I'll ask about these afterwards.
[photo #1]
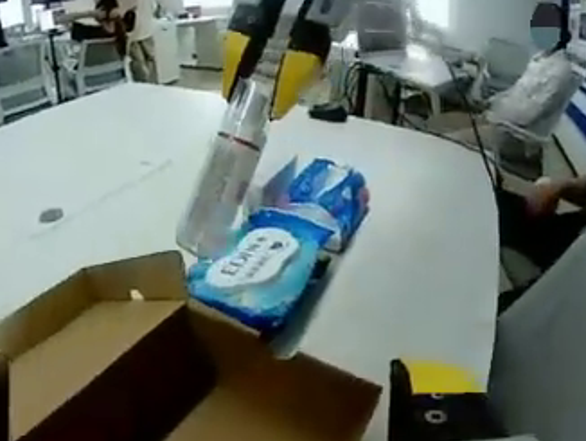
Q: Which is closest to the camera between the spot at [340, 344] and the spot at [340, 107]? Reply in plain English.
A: The spot at [340, 344].
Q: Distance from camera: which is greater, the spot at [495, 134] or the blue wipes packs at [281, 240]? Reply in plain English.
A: The spot at [495, 134] is farther.
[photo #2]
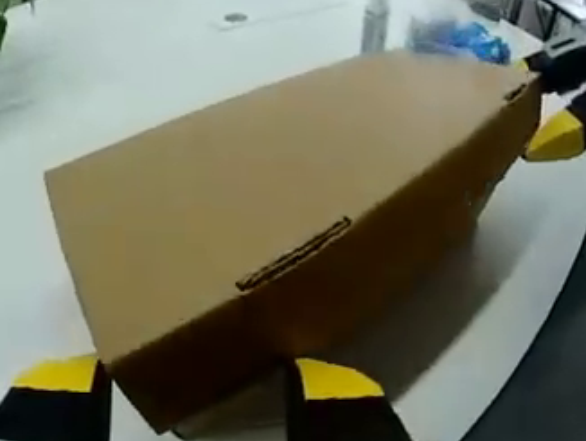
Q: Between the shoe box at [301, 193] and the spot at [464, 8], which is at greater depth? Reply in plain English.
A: The spot at [464, 8], by depth.
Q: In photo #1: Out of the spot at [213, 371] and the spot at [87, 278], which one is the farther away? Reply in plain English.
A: The spot at [87, 278], by depth.
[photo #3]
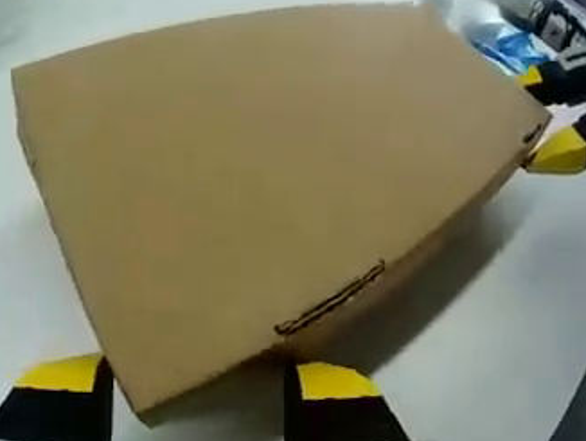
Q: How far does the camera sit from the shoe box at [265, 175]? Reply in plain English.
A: 0.122 m or so.
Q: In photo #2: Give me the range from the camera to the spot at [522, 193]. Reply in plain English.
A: Its depth is about 0.349 m.
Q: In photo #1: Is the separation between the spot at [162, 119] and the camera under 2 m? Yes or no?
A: yes
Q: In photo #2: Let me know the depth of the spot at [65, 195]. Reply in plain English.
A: About 0.151 m.
